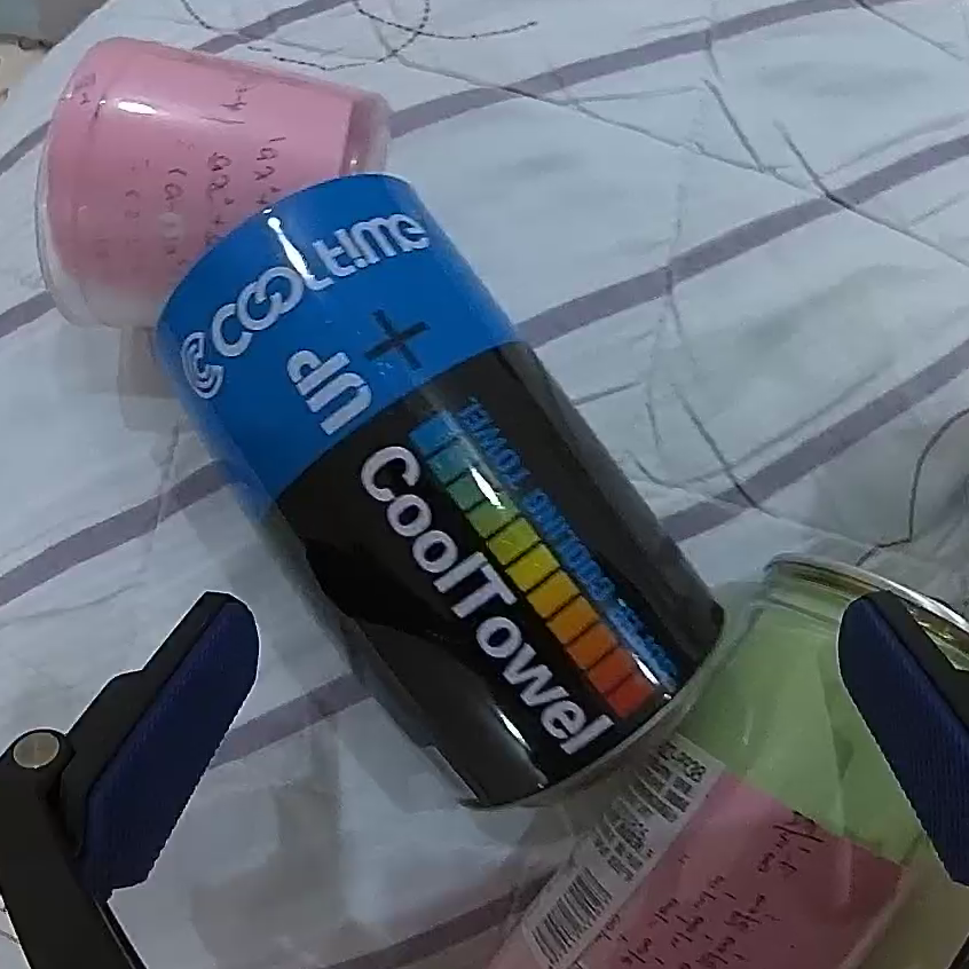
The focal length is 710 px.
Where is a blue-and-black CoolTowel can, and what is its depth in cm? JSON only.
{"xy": [517, 601], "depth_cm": 10.2}
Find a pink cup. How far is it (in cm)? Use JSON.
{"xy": [167, 147], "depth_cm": 11.3}
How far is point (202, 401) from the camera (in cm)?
11.4
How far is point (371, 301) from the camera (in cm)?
11.0
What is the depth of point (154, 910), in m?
0.127
